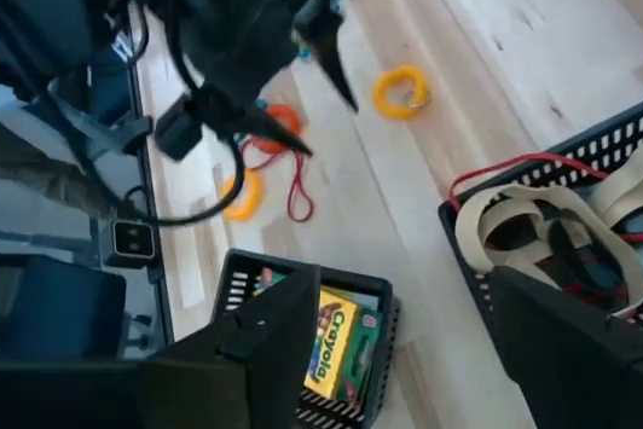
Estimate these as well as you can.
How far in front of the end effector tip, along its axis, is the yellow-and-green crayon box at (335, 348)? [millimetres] ~136 mm
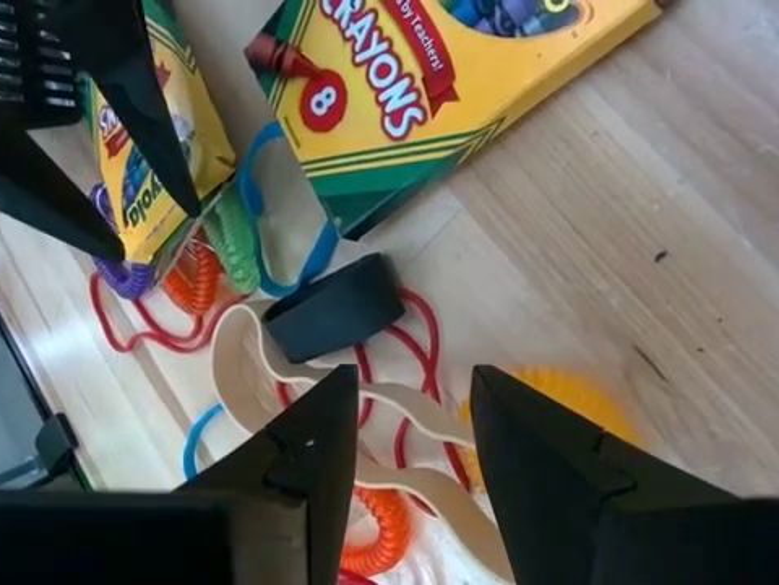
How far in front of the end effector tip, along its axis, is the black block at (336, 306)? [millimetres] ~50 mm
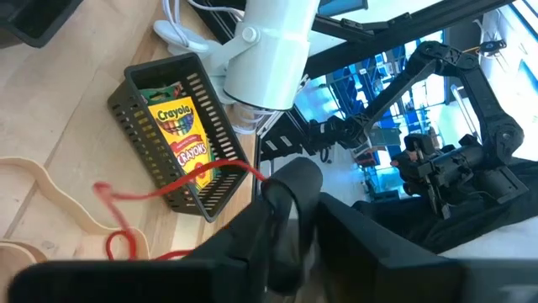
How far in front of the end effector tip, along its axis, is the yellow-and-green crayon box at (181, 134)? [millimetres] ~177 mm
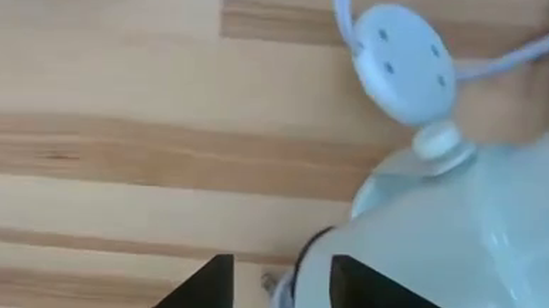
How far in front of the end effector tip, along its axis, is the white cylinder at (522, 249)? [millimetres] ~24 mm
